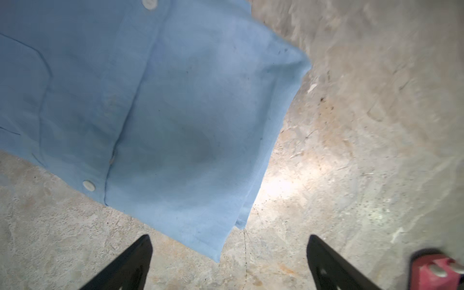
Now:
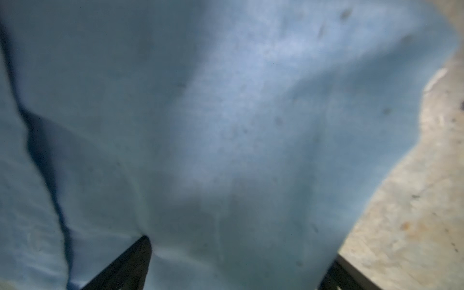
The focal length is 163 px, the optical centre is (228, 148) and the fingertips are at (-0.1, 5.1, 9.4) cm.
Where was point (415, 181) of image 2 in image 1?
[306, 130]
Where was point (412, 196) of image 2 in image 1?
[305, 137]
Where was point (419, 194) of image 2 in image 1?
[308, 137]
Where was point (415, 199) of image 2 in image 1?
[306, 139]
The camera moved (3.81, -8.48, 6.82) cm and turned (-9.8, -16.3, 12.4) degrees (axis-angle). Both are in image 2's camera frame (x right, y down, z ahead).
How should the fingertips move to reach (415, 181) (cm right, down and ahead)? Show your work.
In image 1: (306, 130)
Lens distortion: small
Corrected for the turn = (306, 130) rotated by (9.8, 16.3, -12.4) degrees = (369, 67)
Shift in y = 67 - 181 = -114 px
Pixels from centre = 67 - 148 = -81 px
Depth = (focal length * move down - pixels from centre * move ahead) / shift = (163 * (-8.48) - (-81) * 6.82) / (-114) = (-1382.24 - (-552.42)) / (-114) = -829.82 / (-114) = 7.3 cm
Right of the camera = (x - centre x) * depth / focal length = (415 - 228) * 7.3 / 163 = 8.4 cm
Down from the camera = (y - centre y) * depth / focal length = (181 - 148) * 7.3 / 163 = 1.5 cm
From the fingertips = (right, down, depth) - fingertips = (8.4, 1.5, 7.3) - (-0.1, 5.1, 9.4) = (8.5, -3.6, -2.1) cm
Would closing now pinch that exact spot? no
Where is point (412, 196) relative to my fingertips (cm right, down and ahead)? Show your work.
In image 1: (305, 137)
Lens distortion: small
Corrected for the turn = (305, 137) rotated by (9.8, 16.3, -12.4) degrees = (368, 76)
Shift in y = 76 - 196 = -120 px
Pixels from centre = 76 - 148 = -72 px
Depth = (focal length * move down - pixels from centre * move ahead) / shift = (163 * (-8.48) - (-72) * 6.82) / (-120) = (-1382.24 - (-491.04)) / (-120) = -891.2 / (-120) = 7.4 cm
Right of the camera: about 8.4 cm
Down from the camera: about 2.0 cm
From the fingertips = (right, down, depth) - fingertips = (8.4, 2.0, 7.4) - (-0.1, 5.1, 9.4) = (8.5, -3.1, -2.0) cm
Would closing now pinch that exact spot? no
